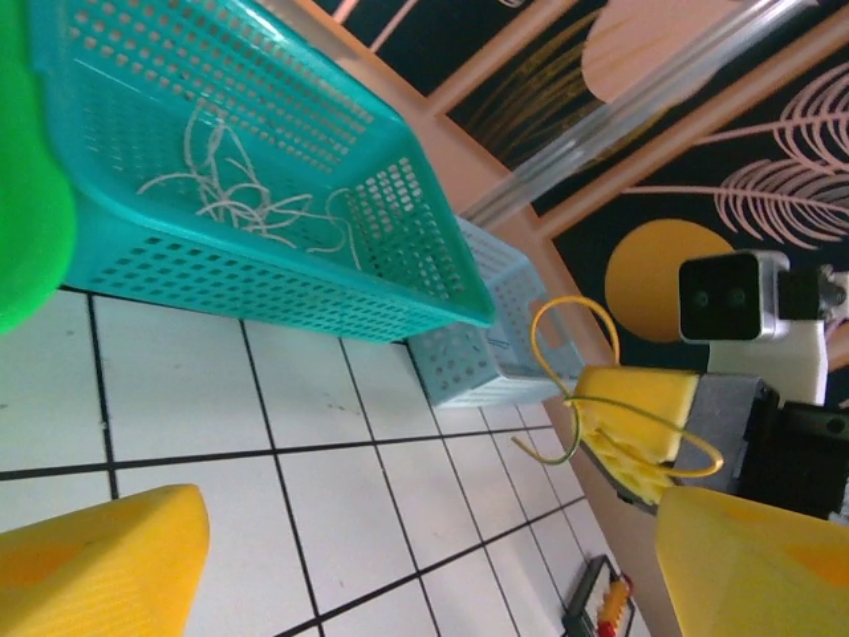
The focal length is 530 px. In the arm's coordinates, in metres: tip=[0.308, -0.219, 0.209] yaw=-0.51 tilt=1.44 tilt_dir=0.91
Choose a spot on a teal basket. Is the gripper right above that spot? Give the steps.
Teal basket: at (292, 292)
Where the gripper would land: below the picture
Offset right in the picture ≈ 0.023 m
Offset up in the picture ≈ 0.217 m
Picture right, in the arm's axes = (cos(yaw), sin(yaw)) = (cos(-0.51), sin(-0.51)) = (0.873, -0.488)
Picture up, in the arm's axes = (-sin(yaw), cos(yaw)) = (0.488, 0.873)
Move = offset right * picture right + offset up * picture up = 0.023 * (0.873, -0.488) + 0.217 * (0.488, 0.873) = (0.126, 0.178) m
New position = tip + move = (0.308, -0.219) + (0.126, 0.178) = (0.434, -0.041) m
Length of the move = sqrt(0.126^2 + 0.178^2) = 0.218 m
Lined up (within 0.02 m)? 0.218 >= 0.02, so no
